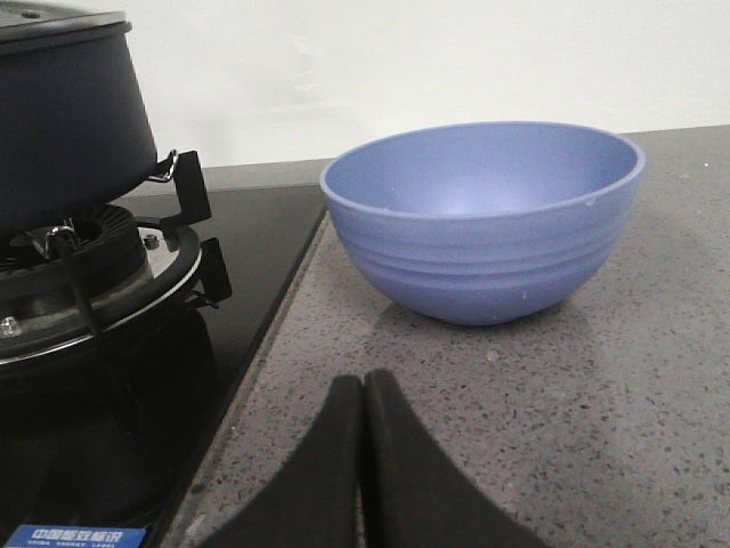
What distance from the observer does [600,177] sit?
0.29 meters

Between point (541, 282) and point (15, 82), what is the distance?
0.806 feet

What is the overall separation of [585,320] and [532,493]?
0.362ft

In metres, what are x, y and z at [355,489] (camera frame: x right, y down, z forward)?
(-0.002, 0.030, 0.075)

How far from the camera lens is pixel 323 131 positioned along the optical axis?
58.4 cm

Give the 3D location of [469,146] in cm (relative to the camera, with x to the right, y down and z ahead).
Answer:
(5.9, -6.8, 33.1)

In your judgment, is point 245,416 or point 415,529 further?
point 245,416

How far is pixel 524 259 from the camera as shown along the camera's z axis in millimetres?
216

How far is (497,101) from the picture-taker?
565 mm

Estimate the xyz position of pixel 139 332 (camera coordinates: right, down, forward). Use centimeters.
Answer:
(-12.1, 3.7, 29.7)

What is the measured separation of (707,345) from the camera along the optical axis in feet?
0.80

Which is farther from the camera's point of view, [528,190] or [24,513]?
[528,190]

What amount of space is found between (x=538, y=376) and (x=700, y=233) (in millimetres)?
175

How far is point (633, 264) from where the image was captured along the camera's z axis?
31.3 cm

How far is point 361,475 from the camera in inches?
3.47

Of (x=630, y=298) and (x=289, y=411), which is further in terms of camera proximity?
(x=630, y=298)

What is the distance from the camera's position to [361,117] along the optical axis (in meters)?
0.58

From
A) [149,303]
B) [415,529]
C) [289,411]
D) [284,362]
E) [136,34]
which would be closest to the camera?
[415,529]

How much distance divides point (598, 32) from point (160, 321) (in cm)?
47.5

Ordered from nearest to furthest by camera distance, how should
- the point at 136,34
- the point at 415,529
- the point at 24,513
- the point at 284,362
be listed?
the point at 415,529
the point at 24,513
the point at 284,362
the point at 136,34

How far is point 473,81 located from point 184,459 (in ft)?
1.52

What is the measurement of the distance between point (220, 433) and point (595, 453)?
0.467ft

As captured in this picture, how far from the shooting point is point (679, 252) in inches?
12.54
